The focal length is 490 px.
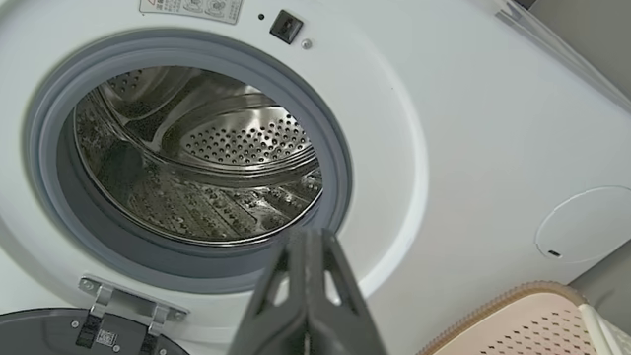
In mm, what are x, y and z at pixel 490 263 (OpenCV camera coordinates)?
(205, 102, 575)

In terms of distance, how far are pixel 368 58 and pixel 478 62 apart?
94 mm

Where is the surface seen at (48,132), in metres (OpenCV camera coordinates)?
(-0.263, -0.044, 0.474)

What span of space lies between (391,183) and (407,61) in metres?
0.14

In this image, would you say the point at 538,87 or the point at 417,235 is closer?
the point at 538,87

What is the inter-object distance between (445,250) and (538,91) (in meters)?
0.20

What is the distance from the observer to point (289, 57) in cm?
44.2

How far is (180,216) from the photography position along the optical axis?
87.7 cm

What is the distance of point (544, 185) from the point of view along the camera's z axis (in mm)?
510

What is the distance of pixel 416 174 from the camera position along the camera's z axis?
1.678 ft

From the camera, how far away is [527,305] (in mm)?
521

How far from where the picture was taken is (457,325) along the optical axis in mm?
558

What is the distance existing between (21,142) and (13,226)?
0.13 meters

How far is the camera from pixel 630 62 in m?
0.72

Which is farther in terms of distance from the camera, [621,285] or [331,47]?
[621,285]

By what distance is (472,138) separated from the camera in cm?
47.3

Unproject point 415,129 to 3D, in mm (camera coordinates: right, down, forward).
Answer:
(95, -45, 474)

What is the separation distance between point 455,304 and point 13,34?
0.56 meters

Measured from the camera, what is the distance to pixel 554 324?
53.4cm

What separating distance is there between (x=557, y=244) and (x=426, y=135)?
0.23 m

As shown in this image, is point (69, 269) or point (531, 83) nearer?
point (531, 83)
